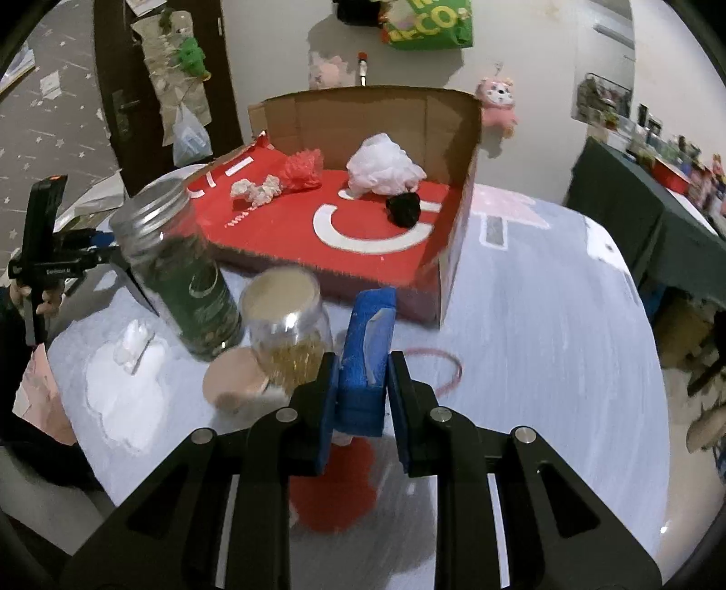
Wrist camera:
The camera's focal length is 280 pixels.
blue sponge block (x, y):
(365, 363)
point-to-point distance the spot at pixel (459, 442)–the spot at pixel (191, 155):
1467 millimetres
